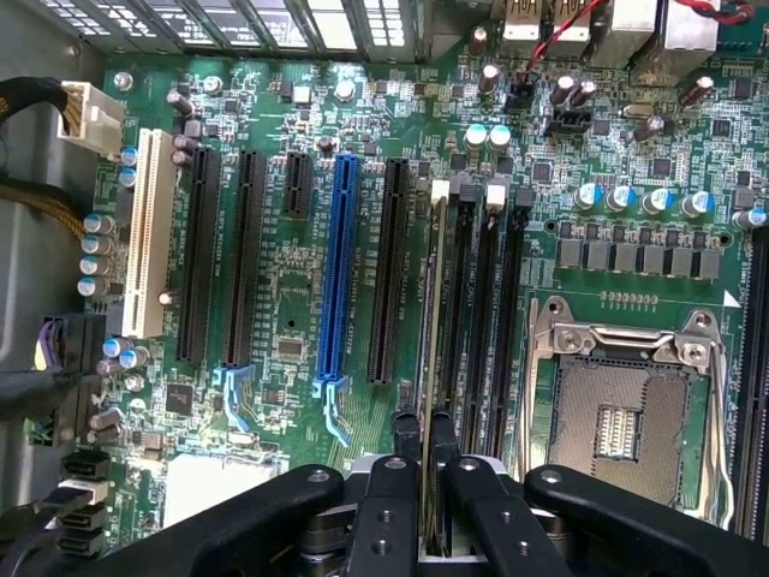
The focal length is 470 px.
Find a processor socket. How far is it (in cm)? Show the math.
Position in the image: (625, 410)
Opposite edges: (520, 402), (725, 418)
Size in pixels = √((725 - 520)² + (418 - 402)²) = 206 px
Actual size ≈ 7.6 cm
Depth = focal length · actual size / size in pixels = 470 · 7.6 / 206 = 17.3 cm
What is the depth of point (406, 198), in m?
0.19
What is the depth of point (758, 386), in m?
0.18
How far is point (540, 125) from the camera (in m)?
0.19
